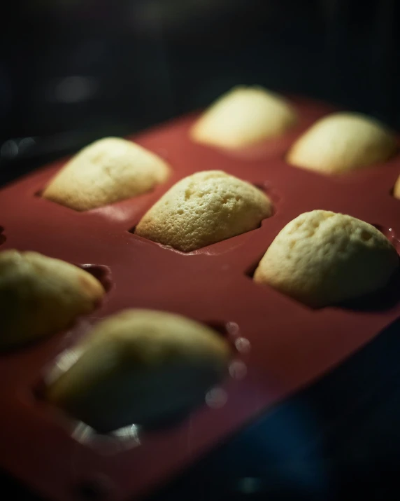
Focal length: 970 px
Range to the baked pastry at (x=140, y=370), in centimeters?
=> 31.6
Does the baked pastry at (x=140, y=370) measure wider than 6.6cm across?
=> No
